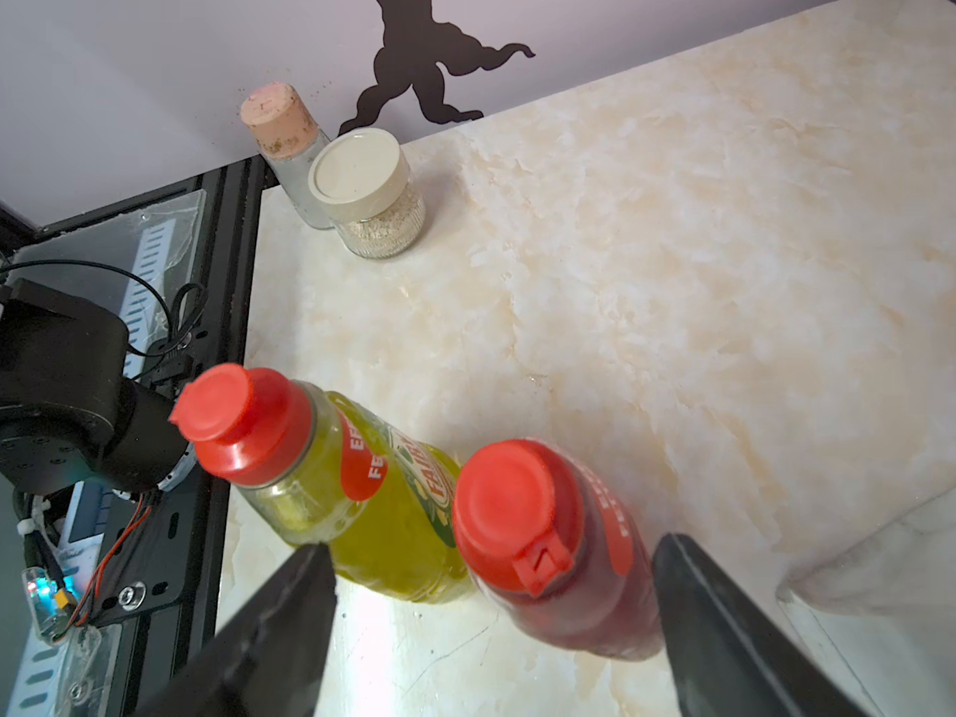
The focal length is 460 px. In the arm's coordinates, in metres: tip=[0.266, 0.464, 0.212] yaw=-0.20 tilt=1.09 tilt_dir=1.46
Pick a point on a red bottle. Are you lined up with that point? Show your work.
Red bottle: pixel (564, 551)
Where the gripper would land if lowered straight down: (497, 567)
Gap right in the picture: about 0.014 m
Gap up in the picture: about 0.002 m
Picture right, in the arm's axes = (cos(yaw), sin(yaw)) = (cos(-0.20), sin(-0.20)) = (0.980, -0.199)
Picture up, in the arm's axes = (-sin(yaw), cos(yaw)) = (0.199, 0.980)
Move = gap right * picture right + gap up * picture up = 0.014 * (0.980, -0.199) + 0.002 * (0.199, 0.980) = (0.014, -0.001) m
New position = tip + move = (0.266, 0.464) + (0.014, -0.001) = (0.280, 0.463) m
Distance to move = sqrt(0.014^2 + (-0.001)^2) = 0.014 m
Lined up (within 0.02 m)? 0.014 < 0.02, so yes
